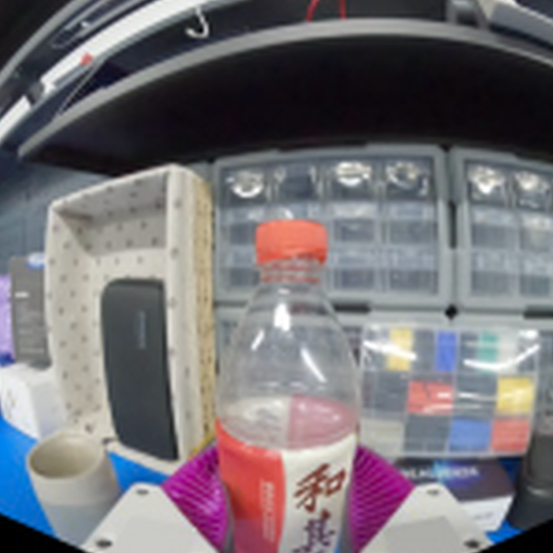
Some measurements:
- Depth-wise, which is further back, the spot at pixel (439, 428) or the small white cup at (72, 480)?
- The spot at pixel (439, 428).
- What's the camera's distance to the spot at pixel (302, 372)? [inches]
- Maybe 3.7 inches.
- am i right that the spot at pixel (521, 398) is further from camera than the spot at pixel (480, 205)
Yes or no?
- no
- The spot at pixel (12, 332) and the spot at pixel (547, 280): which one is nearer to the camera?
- The spot at pixel (547, 280) is nearer the lens.
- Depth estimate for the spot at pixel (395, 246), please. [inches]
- Around 15.9 inches.
